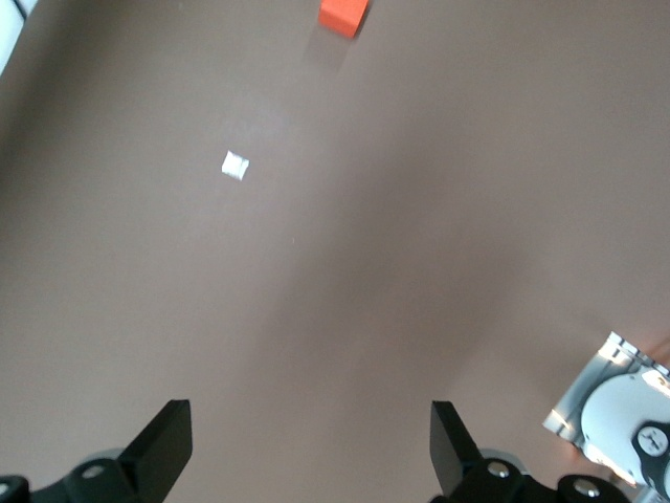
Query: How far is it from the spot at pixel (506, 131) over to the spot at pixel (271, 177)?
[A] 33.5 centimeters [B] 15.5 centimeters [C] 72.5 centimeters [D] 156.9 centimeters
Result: A
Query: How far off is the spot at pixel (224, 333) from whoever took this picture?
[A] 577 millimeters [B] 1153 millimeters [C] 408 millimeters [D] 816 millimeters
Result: A
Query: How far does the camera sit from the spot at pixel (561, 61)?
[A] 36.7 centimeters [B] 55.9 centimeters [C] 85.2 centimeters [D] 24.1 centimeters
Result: B
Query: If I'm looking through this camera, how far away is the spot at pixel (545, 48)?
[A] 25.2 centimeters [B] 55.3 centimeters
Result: B
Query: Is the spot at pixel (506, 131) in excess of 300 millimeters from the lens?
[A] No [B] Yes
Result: B
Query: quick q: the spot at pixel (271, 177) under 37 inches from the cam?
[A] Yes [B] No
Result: A
